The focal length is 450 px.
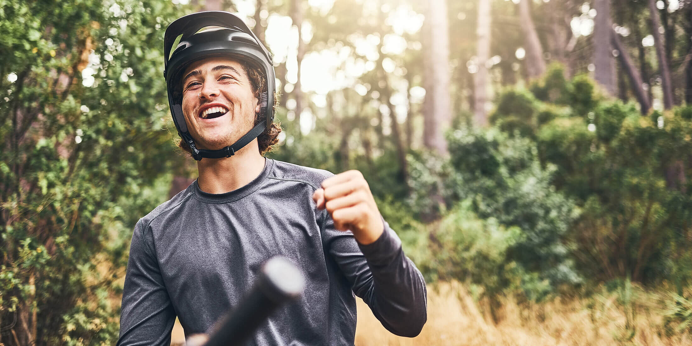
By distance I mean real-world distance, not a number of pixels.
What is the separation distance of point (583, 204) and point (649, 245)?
6.11 feet

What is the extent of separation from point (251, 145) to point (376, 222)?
1.04 m

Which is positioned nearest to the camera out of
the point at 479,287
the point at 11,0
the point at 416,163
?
the point at 11,0

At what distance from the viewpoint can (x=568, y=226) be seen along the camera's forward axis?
324 inches

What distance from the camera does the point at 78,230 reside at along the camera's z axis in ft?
14.3

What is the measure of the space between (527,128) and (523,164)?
10.7ft

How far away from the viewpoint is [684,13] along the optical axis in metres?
9.52

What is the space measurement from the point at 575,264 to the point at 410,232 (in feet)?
12.2

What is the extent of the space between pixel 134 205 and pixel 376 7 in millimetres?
22355

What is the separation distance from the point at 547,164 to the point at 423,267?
3767mm

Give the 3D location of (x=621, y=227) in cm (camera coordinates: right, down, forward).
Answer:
(471, 93, 764)

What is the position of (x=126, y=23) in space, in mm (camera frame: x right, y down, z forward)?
(-2256, -1539, 4594)

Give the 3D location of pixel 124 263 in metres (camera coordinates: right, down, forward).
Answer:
(-2.45, 1.00, 4.95)

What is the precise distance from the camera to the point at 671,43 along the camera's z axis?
10.2m

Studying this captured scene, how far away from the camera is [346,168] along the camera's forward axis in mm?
24328

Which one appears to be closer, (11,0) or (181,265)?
(181,265)

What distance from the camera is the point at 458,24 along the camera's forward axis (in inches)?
946

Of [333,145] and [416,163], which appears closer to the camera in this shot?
[416,163]

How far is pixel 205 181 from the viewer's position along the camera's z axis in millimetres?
2096

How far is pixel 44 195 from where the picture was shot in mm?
3936

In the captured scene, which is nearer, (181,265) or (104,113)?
(181,265)

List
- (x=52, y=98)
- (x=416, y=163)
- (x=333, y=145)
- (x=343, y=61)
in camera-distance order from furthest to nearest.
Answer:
1. (x=343, y=61)
2. (x=333, y=145)
3. (x=416, y=163)
4. (x=52, y=98)

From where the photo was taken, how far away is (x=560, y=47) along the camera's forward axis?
71.7 ft
